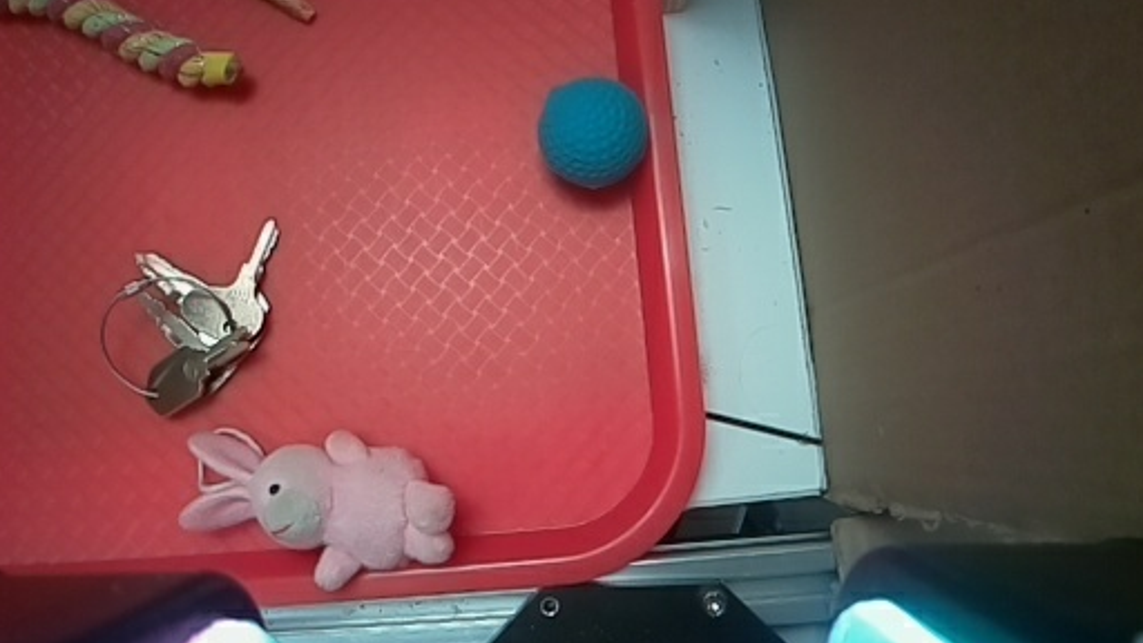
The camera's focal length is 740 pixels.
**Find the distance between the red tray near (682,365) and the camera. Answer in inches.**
It's about 11.0 inches away.

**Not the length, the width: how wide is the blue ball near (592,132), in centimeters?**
Roughly 4.1 centimeters.

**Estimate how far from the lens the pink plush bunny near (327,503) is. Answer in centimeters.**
The pink plush bunny near (327,503) sits about 26.3 centimeters away.

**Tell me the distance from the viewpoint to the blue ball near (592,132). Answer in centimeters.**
About 26.9 centimeters from the camera.

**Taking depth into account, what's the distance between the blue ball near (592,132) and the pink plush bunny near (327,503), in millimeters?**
Approximately 165 millimeters.

